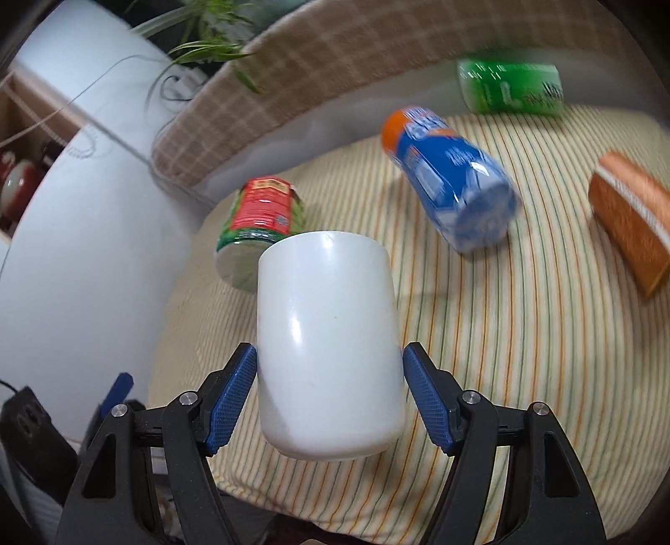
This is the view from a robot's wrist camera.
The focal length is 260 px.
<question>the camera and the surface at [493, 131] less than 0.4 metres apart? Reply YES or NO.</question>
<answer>YES</answer>
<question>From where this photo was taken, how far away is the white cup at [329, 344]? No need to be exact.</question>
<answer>9 centimetres from the camera.</answer>
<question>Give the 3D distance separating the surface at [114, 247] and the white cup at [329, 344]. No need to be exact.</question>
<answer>I'd say 53 centimetres.</answer>
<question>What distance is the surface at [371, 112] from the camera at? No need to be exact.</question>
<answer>Close to 29 centimetres.</answer>
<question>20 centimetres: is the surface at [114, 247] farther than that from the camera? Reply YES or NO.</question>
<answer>YES</answer>
